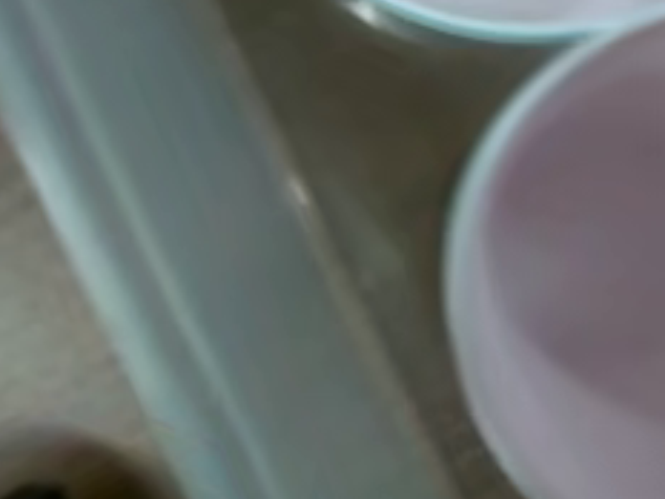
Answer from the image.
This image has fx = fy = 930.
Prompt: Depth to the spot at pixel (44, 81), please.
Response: approximately 6 inches

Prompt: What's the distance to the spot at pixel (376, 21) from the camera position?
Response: approximately 9 inches

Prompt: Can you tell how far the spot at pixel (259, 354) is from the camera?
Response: approximately 7 inches

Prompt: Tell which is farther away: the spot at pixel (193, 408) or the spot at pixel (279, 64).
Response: the spot at pixel (279, 64)

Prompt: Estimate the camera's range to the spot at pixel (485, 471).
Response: approximately 9 inches

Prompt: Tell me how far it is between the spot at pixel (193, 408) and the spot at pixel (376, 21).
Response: approximately 4 inches

